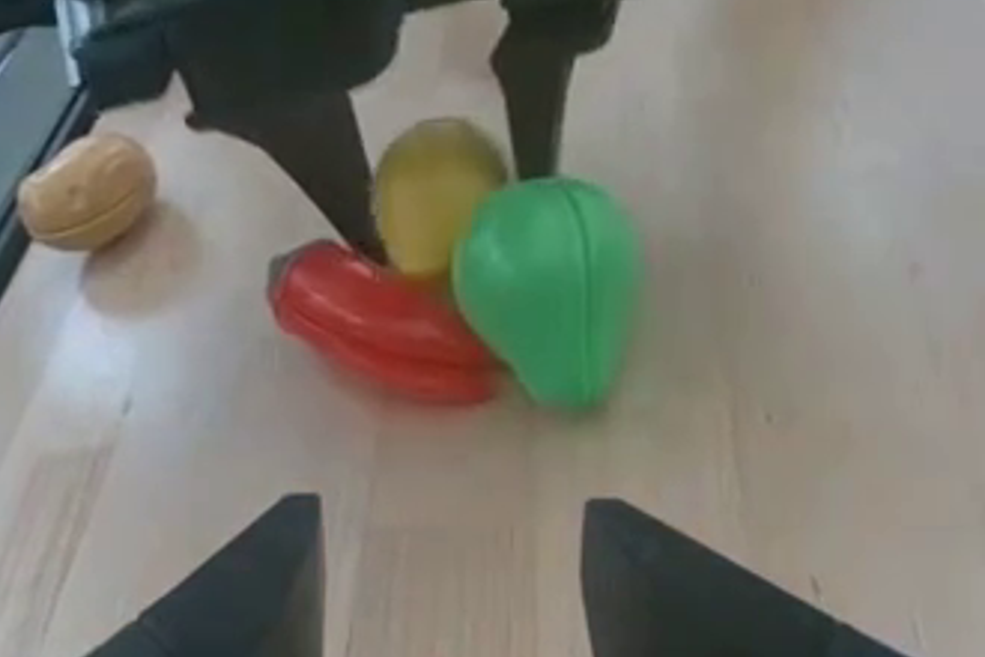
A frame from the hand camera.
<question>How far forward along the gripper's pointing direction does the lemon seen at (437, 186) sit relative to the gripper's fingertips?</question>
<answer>Approx. 185 mm.</answer>
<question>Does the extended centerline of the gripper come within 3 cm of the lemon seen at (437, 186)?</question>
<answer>Yes.</answer>
